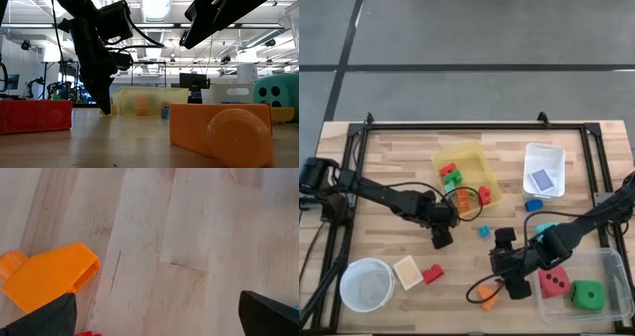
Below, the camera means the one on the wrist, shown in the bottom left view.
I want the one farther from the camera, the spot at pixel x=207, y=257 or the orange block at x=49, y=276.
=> spot at pixel x=207, y=257
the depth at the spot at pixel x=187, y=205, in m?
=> 0.249
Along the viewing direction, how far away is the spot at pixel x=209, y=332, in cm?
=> 21.6
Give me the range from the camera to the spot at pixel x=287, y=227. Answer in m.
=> 0.254
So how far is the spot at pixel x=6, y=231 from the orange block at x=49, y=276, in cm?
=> 7.5
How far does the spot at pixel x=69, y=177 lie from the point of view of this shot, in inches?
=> 9.7
